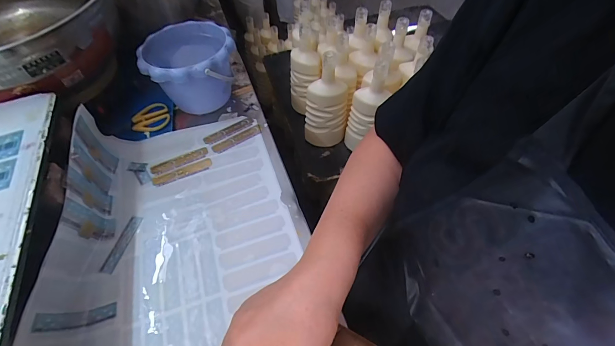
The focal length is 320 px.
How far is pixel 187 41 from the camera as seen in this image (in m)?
0.593

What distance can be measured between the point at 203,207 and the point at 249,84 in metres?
0.294

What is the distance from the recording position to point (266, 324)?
9.25 inches

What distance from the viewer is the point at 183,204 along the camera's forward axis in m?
0.468

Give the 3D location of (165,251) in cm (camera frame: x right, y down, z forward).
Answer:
(-19.2, 10.6, 42.4)

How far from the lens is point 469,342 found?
0.234m

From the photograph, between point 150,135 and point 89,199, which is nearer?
point 89,199

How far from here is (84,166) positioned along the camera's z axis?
430mm

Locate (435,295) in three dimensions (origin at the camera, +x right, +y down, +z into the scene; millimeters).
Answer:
(101, 97, 249)

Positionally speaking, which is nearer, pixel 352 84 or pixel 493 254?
pixel 493 254

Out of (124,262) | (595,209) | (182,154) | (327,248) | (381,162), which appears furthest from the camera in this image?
(182,154)

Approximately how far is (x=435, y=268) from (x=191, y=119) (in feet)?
1.610

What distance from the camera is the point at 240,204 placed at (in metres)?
0.465

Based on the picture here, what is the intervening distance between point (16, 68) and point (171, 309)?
0.357 m

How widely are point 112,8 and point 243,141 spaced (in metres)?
0.288

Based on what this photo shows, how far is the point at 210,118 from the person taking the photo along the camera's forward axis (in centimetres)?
58.3

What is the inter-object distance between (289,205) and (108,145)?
0.307m

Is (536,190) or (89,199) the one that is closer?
(536,190)

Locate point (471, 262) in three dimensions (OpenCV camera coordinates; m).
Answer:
(0.120, 0.065, 0.230)

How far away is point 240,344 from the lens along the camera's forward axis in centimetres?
23.4

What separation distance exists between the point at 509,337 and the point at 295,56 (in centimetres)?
78.6

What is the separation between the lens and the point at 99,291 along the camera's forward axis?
39.6 cm

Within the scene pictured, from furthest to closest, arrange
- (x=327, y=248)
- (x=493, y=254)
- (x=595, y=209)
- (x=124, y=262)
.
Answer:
(x=124, y=262) → (x=327, y=248) → (x=493, y=254) → (x=595, y=209)
